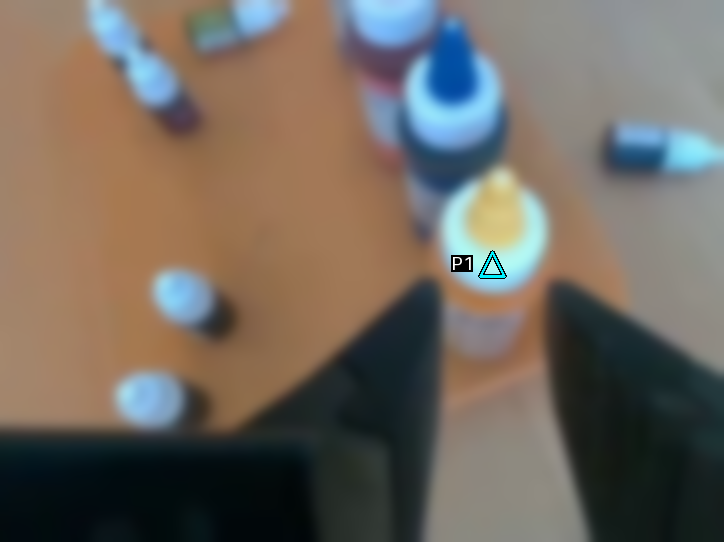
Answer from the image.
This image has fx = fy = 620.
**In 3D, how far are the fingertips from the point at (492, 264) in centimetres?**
4.7 centimetres.

